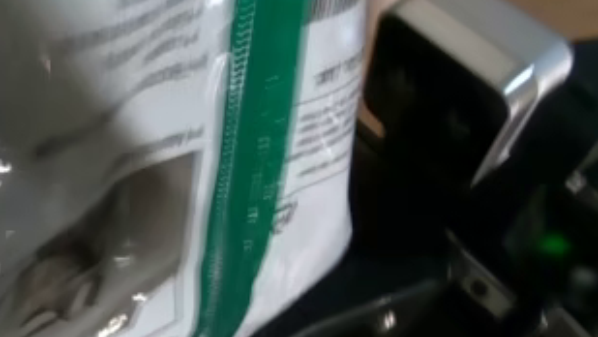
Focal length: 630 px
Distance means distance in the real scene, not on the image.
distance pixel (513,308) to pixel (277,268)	8 cm
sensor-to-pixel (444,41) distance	15 cm
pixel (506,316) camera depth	20 cm
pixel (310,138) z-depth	15 cm
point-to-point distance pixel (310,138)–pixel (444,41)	4 cm
